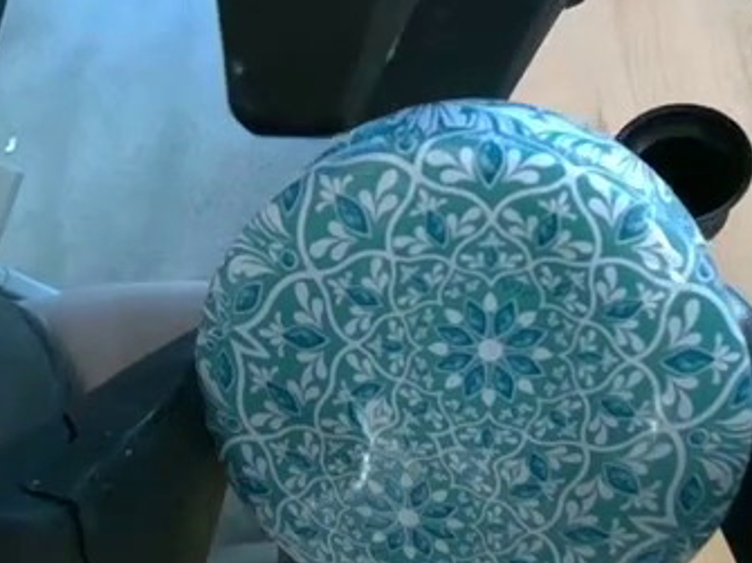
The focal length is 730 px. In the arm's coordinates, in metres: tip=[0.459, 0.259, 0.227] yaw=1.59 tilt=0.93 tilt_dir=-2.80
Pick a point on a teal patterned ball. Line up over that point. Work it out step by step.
Teal patterned ball: pixel (472, 357)
Spot straight below the gripper: (469, 342)
Offset right in the picture: about 0.009 m
Offset up in the picture: about -0.012 m
Picture right, in the arm's axes = (cos(yaw), sin(yaw)) = (cos(1.59), sin(1.59)) = (-0.019, 1.000)
Picture up, in the arm's axes = (-sin(yaw), cos(yaw)) = (-1.000, -0.019)
Move = offset right * picture right + offset up * picture up = 0.009 * (-0.019, 1.000) + (-0.012) * (-1.000, -0.019) = (0.012, 0.009) m
New position = tip + move = (0.459, 0.259) + (0.012, 0.009) = (0.471, 0.268) m
Distance to move = sqrt(0.012^2 + 0.009^2) = 0.015 m
Lined up already (within 0.02 m)? 0.015 < 0.02, so yes
